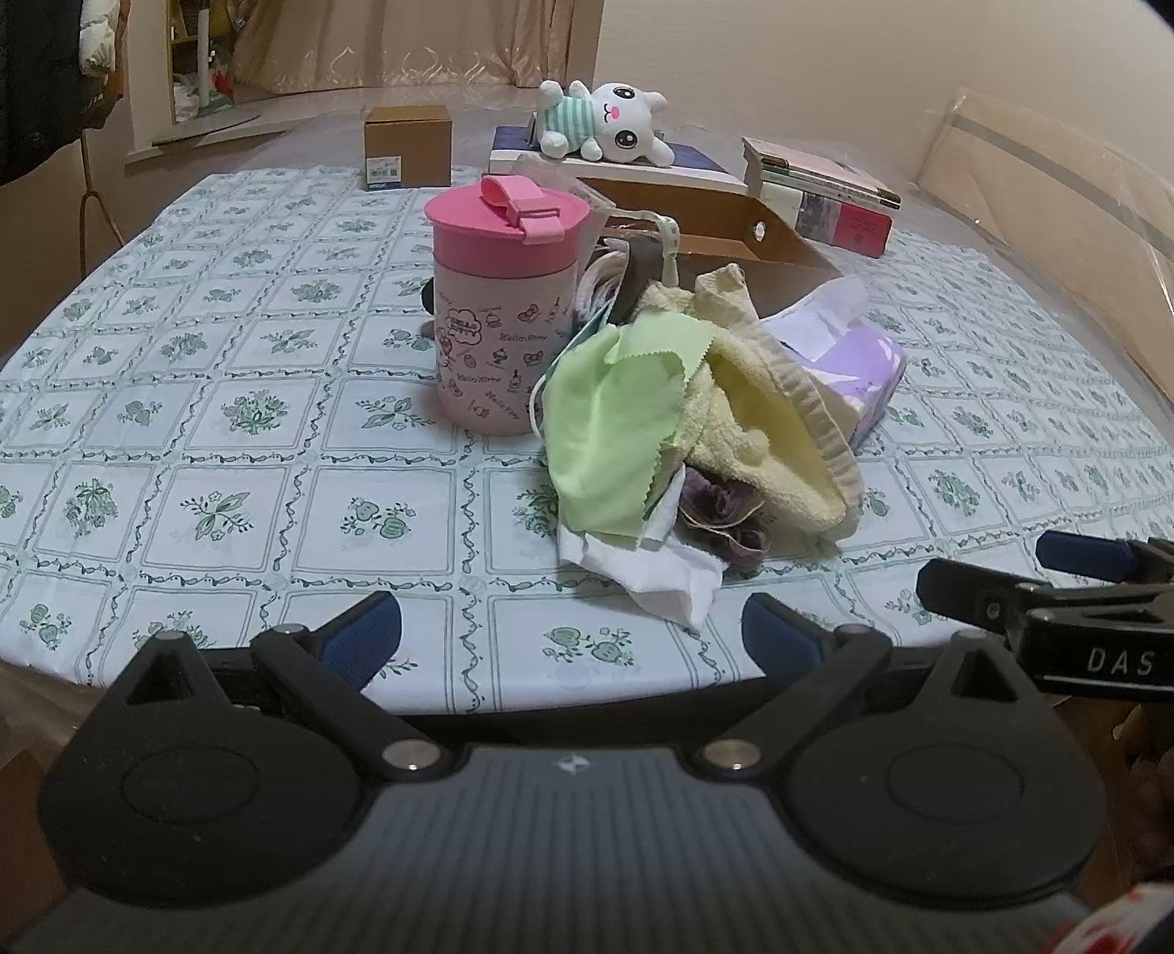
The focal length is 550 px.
In a depth image where larger numbers mean farther from the camera, which would have the larger value, the pink cup or the white plush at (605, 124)?
The white plush
Is it correct to say that the white plush sits farther from the camera than the pink cup?
Yes
If the gripper is at the image centre, which way, right or left, must it move in the image to reach the small cardboard box at (405, 140)?
Left
